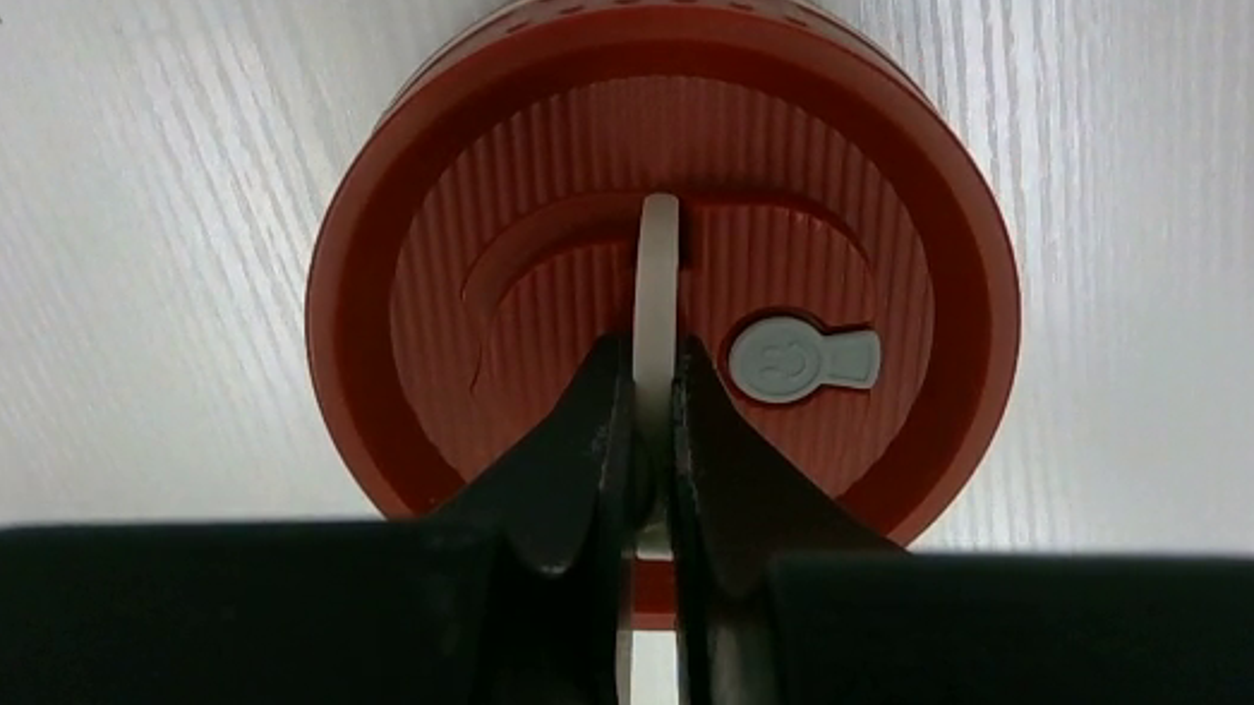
Estimate the actual length of the small grey keyhole-shaped plug. Reply in plain English.
Roughly 0.024 m at its longest.
i need the depth for the red tin
Reply in plain English.
Estimated at 0.155 m.
Find the real distance, not the image one, between the thin pale handle at (x=655, y=260) and the small grey keyhole-shaped plug at (x=799, y=358). Reply in plain English.
Estimated: 0.031 m.
How far is the small grey keyhole-shaped plug from where the picture was taken? Reply in plain English.
It's about 0.148 m away.
From the camera, how far is the thin pale handle? Reply in plain English.
0.134 m.
